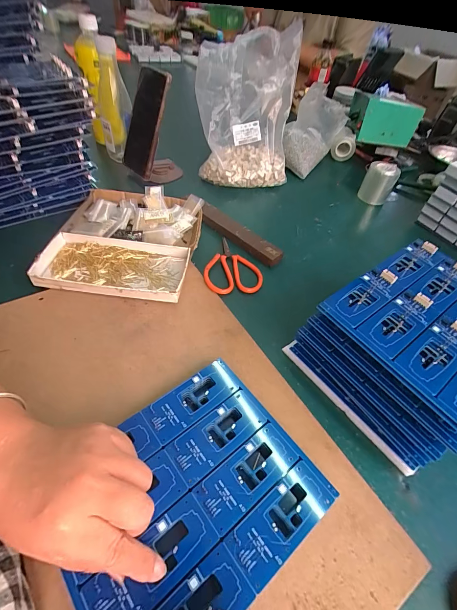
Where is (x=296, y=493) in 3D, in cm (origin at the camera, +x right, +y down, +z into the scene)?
(5.7, 15.7, 25.2)

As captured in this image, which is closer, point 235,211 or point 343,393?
point 343,393

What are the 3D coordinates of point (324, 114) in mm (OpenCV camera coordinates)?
(224, -442, 699)

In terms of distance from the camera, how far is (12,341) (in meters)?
0.333

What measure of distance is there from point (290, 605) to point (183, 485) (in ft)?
0.368

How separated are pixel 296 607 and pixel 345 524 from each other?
0.231 feet

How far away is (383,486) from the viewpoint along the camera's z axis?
0.917 feet

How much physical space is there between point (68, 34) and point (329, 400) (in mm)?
1648

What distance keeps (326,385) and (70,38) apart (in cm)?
164.3

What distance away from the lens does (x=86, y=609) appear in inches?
7.78

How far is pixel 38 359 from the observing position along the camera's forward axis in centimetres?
33.1

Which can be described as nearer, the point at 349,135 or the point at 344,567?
the point at 344,567

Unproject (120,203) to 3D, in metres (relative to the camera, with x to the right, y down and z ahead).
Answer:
(-0.178, -0.167, 0.496)

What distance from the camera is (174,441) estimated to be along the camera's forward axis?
26.7 centimetres

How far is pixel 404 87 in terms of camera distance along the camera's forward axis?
2.095m

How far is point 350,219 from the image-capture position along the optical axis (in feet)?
1.985

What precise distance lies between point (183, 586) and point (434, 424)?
0.230 metres

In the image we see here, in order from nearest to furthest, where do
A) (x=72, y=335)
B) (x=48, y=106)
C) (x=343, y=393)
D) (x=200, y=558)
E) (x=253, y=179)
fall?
(x=200, y=558) < (x=343, y=393) < (x=72, y=335) < (x=48, y=106) < (x=253, y=179)

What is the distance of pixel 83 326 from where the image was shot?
35.6 cm

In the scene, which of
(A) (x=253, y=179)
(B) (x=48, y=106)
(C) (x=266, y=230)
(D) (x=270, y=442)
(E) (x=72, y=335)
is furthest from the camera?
(C) (x=266, y=230)

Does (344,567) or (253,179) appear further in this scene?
(253,179)

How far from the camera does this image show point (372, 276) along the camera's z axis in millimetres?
327

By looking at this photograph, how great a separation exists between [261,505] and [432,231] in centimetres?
55.9
